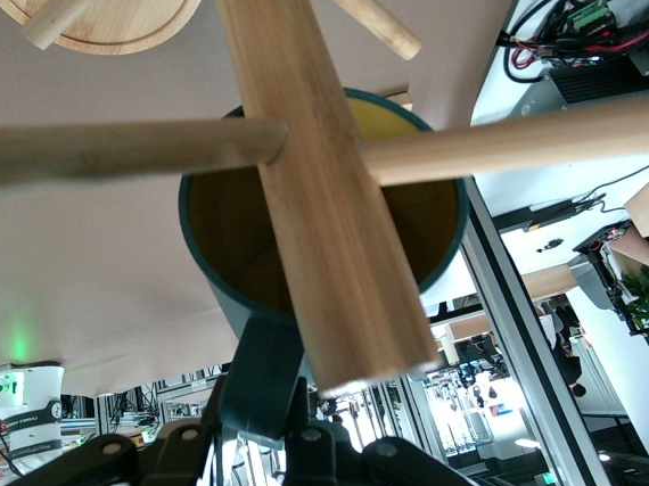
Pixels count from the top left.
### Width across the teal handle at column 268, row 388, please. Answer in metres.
The span of the teal handle at column 268, row 388 from edge to edge is 0.019 m.

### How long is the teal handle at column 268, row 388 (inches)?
Measured along its longest side, the teal handle at column 268, row 388 is about 1.2 in.

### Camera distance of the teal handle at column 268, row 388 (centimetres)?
The z-distance from the camera to the teal handle at column 268, row 388 is 12.1 cm.

